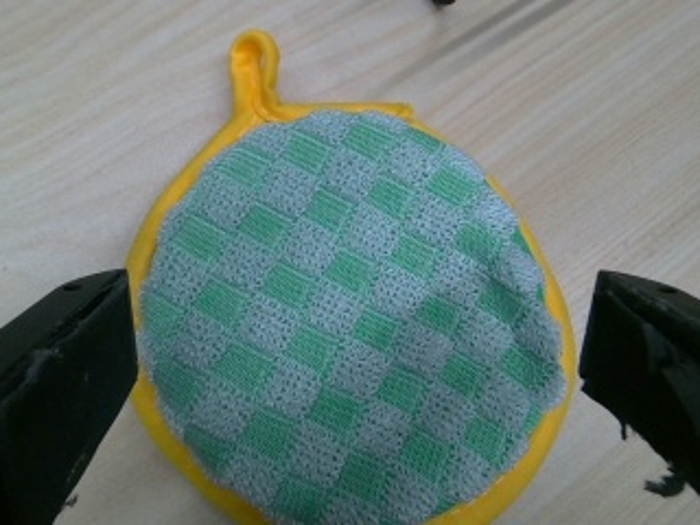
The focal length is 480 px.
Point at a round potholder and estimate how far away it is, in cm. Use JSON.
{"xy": [357, 355], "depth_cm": 11.5}
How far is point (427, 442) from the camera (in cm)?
11.4
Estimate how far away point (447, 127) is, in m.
0.16
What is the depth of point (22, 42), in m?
0.15
